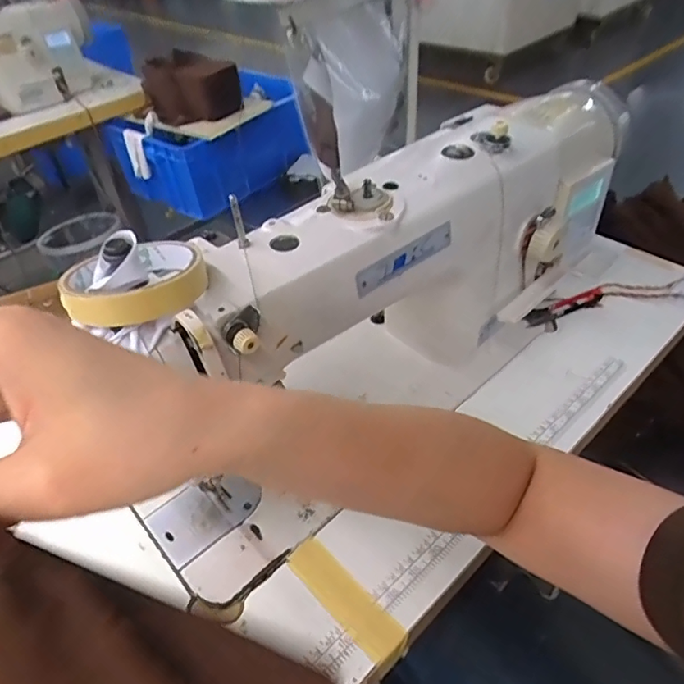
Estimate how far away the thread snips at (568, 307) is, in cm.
63.4
